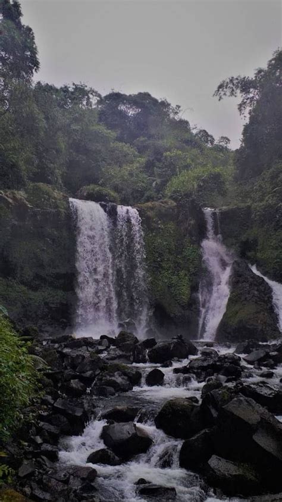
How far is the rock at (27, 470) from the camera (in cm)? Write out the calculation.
Edge pixels: (18, 469), (35, 469)
Real size ≈ 29.7 cm
Size in pixels = 35 − 18 = 17 px
Focal length ≈ 350 px
Depth = focal length × real size / size in pixels = 350 × 29.7 / 17 = 611.5 cm
